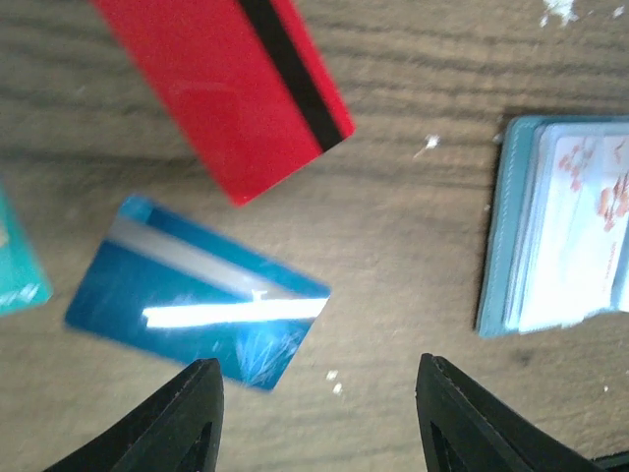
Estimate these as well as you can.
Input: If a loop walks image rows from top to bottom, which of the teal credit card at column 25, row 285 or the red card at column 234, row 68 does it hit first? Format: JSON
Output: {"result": "the red card"}
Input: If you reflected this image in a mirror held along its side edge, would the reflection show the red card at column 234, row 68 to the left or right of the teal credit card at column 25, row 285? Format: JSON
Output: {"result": "left"}
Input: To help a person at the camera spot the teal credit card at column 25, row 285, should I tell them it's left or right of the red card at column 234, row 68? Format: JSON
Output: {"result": "left"}
